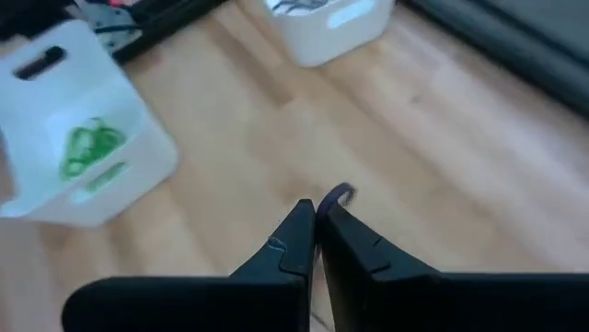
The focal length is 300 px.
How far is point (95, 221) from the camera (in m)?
0.296
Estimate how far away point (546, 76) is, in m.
0.293
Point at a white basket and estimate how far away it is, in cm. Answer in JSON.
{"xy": [322, 32], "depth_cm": 30.9}
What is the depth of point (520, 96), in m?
0.301
